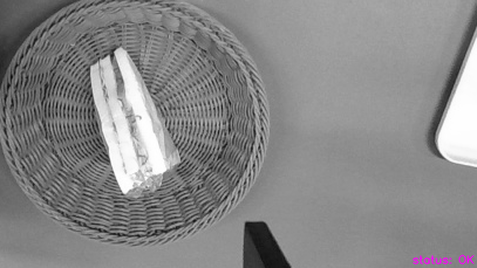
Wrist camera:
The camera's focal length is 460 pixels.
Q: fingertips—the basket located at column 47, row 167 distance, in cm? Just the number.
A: 39.8
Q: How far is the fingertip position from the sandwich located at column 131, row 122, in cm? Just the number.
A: 28.7
